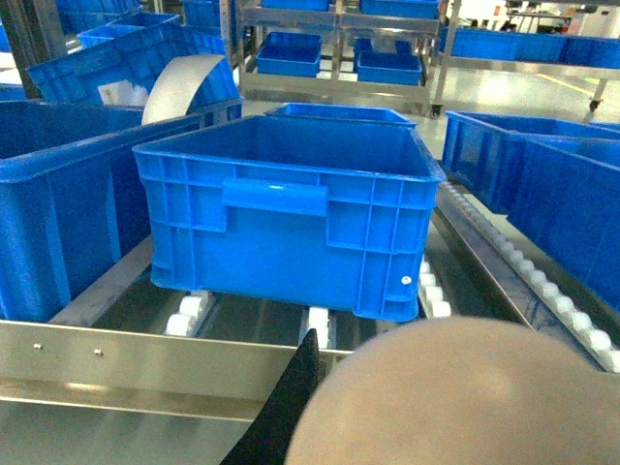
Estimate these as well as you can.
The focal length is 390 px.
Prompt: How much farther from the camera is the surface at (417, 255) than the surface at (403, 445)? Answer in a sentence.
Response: It's 0.330 meters deeper.

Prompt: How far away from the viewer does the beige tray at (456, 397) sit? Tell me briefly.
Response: Depth: 0.071 meters.

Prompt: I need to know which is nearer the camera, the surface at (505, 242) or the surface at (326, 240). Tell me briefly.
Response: The surface at (326, 240), by the look of it.

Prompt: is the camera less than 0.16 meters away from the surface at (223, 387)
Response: No

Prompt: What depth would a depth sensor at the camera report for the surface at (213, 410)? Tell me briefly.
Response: Roughly 0.381 meters from the viewpoint.

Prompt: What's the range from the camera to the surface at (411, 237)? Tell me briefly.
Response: About 0.389 meters from the camera.

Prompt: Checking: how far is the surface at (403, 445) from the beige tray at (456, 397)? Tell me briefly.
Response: Looks like 0.014 meters.

